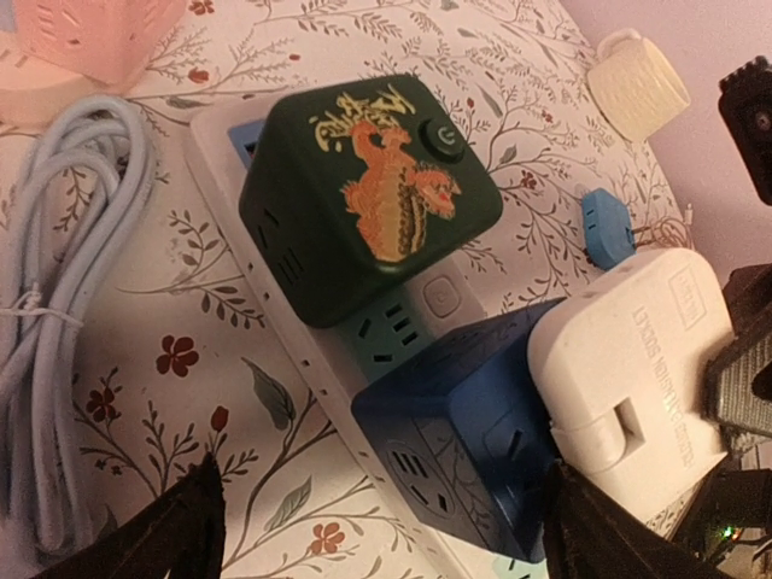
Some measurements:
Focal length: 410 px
Please report the left/right offset of the blue cube seen at (471, 434) from the gripper. (Unit: cm)
2.0 right

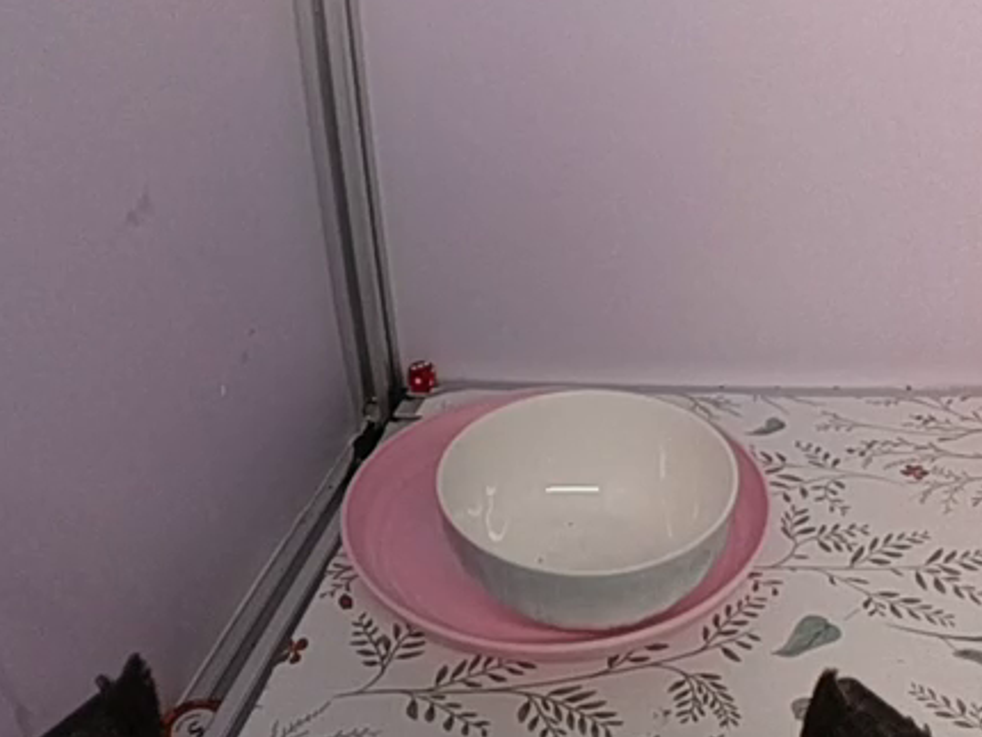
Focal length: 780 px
Please report the left/right offset of the bowl seen at (585, 498) from the gripper. (Unit: cm)
4.4 right

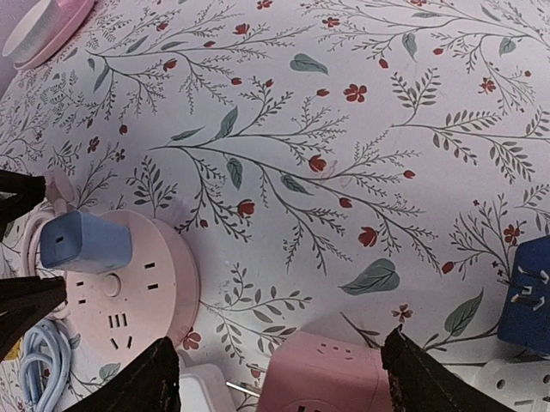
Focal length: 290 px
Please report the left/right offset of the pink cube socket seen at (335, 373) from the gripper. (Unit: cm)
2.1 right

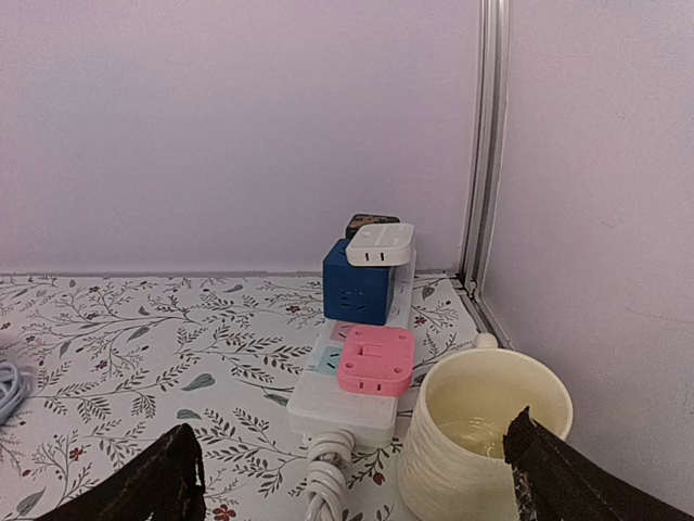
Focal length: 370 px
Please report the left/right offset of the pink adapter seen at (376, 360) from the gripper. (Unit: cm)
2.0 right

